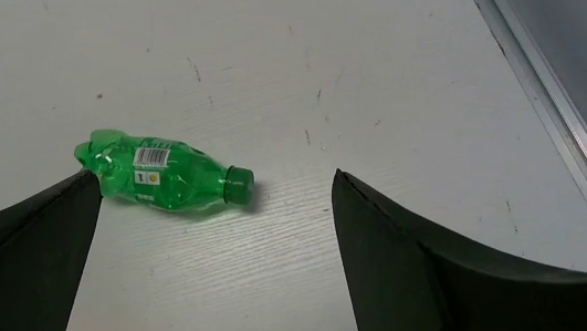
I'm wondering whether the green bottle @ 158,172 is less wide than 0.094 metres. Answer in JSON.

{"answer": true}

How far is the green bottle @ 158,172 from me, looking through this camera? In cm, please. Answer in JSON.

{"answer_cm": 35.6}

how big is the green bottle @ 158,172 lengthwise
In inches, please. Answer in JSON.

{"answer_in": 6.2}

